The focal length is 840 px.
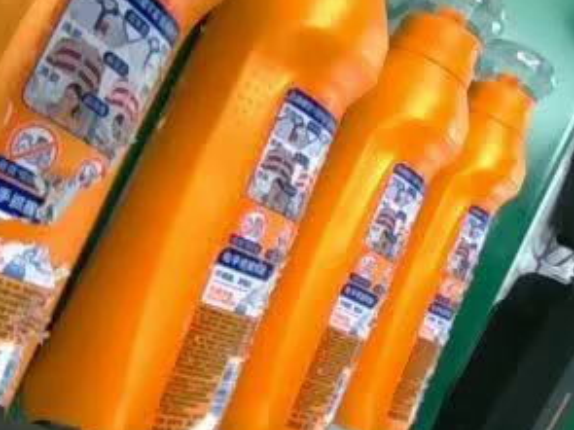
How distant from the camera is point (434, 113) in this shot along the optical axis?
0.470 m

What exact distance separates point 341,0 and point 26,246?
176 millimetres

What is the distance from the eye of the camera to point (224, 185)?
358mm

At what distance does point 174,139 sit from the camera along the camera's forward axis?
0.361m

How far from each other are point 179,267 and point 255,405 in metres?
0.130

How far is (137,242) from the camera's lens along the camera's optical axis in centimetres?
35.3

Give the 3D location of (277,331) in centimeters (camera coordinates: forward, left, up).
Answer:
(45.0, 0.4, -6.3)

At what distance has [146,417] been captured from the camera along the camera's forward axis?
352 millimetres

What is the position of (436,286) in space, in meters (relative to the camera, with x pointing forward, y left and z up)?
(0.567, -0.104, -0.049)

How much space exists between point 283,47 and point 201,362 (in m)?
0.138

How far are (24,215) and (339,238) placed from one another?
8.57 inches

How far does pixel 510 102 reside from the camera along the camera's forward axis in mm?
584

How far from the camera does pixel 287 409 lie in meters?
0.455

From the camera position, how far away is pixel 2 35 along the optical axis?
0.257 metres

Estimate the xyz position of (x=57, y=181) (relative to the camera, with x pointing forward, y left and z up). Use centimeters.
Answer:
(26.9, 6.8, 0.9)

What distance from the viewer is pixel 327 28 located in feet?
1.197
